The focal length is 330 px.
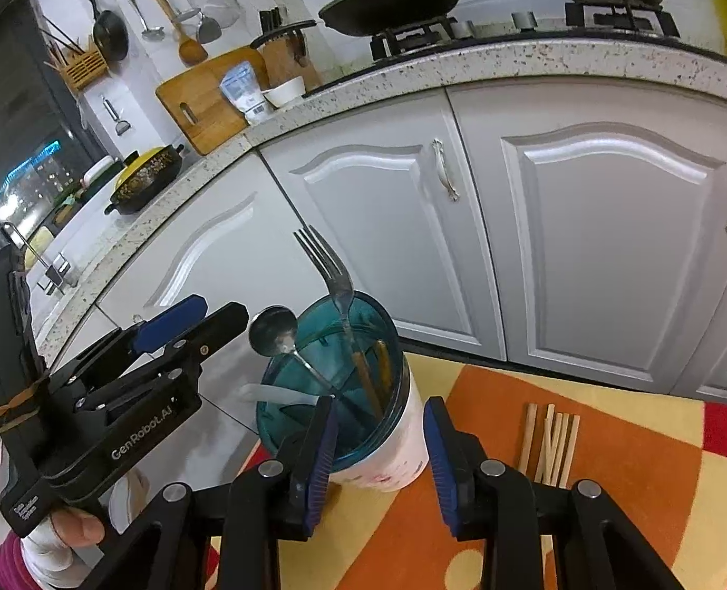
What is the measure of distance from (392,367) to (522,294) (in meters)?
0.486

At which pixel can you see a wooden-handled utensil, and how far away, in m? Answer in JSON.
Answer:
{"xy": [383, 366], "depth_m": 0.189}

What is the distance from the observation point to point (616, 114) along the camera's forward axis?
0.822 ft

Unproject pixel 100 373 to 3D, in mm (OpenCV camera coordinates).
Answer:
(-159, 42, 144)

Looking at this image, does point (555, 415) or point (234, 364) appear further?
point (234, 364)

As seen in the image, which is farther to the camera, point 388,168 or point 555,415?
point 388,168

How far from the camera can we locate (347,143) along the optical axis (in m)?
0.527

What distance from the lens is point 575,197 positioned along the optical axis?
371 mm

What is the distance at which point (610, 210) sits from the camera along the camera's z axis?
0.347 metres

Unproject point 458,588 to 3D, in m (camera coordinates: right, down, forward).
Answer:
(0.072, 0.222, 0.164)

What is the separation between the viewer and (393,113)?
0.435 meters

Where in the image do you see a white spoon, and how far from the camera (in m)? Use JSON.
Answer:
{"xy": [271, 394], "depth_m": 0.226}

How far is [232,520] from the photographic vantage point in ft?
0.181

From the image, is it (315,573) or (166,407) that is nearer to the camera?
(166,407)

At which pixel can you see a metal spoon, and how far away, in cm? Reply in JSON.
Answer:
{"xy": [271, 330], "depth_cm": 23.3}

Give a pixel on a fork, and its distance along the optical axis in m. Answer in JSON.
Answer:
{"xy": [327, 272], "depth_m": 0.221}

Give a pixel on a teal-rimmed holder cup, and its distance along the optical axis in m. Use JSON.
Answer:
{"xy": [393, 456], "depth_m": 0.191}

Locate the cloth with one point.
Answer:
[650, 486]

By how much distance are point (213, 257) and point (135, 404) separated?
581mm

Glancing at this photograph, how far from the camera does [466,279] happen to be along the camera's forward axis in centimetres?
63.2

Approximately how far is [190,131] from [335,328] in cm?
83.4

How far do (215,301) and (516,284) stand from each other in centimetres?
60.4

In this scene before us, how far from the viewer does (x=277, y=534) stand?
0.061 m
